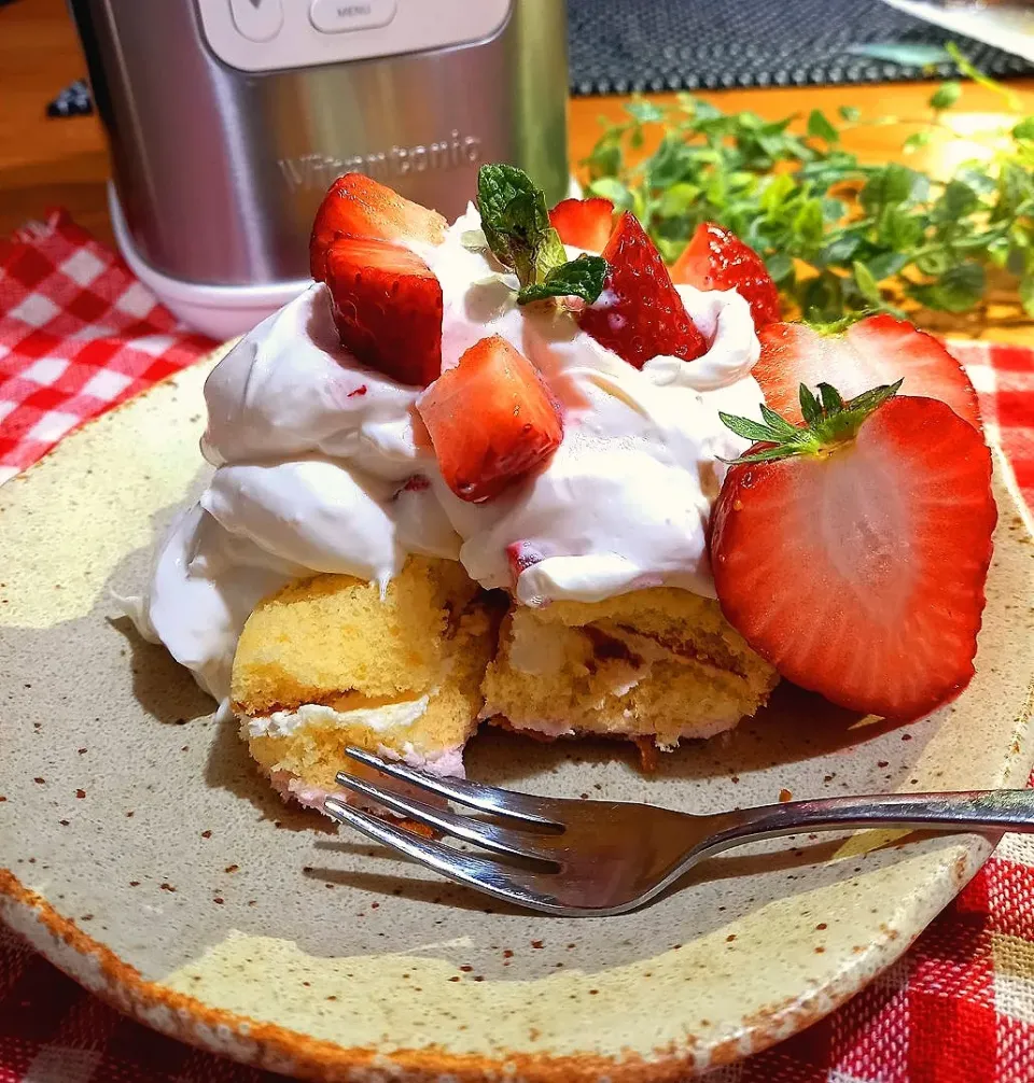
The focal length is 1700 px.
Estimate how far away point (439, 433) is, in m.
0.240
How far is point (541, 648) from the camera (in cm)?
25.3
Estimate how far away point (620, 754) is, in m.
0.262
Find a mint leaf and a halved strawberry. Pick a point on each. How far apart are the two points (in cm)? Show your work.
Mint leaf: pixel (517, 223), depth ≈ 25.0 cm
Halved strawberry: pixel (861, 552), depth ≈ 23.7 cm
Offset in the image plane ≈ 6.8 cm
Depth offset = 25.0 - 23.7 = 1.3 cm
Straight-line distance = √(offset in the image plane² + depth offset²) = √(6.8² + 1.3²) = 6.9 cm
